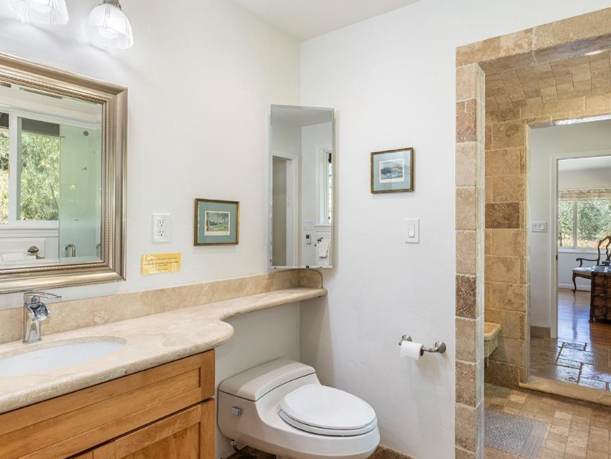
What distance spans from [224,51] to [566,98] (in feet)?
8.26

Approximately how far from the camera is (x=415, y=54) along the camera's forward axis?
78.5 inches

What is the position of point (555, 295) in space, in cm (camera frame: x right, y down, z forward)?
(281, 74, 407)

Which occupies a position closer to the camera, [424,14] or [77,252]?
[77,252]

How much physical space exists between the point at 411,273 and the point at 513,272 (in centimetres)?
146

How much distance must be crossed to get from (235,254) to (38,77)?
1.13 metres

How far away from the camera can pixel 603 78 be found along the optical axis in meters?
2.40

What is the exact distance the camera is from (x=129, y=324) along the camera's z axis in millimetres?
1612

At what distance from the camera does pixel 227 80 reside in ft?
6.85

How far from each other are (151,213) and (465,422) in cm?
178

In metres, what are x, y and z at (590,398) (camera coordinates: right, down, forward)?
(2.07, 1.22, 2.62)

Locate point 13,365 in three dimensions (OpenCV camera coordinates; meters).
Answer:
(-0.92, 0.43, 1.33)

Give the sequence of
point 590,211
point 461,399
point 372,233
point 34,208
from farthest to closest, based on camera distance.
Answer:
point 590,211 > point 372,233 > point 461,399 > point 34,208

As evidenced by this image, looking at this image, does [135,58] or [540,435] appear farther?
[540,435]

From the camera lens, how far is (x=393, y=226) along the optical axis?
209 centimetres

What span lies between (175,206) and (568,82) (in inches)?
105

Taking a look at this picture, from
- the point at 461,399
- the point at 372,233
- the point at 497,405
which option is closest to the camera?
the point at 461,399

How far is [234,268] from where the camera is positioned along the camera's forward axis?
84.1 inches

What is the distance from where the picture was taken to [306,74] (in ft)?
8.16

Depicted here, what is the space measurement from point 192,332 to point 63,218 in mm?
663

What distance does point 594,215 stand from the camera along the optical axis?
705cm

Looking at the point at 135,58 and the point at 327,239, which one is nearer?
the point at 135,58

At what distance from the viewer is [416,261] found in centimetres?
200
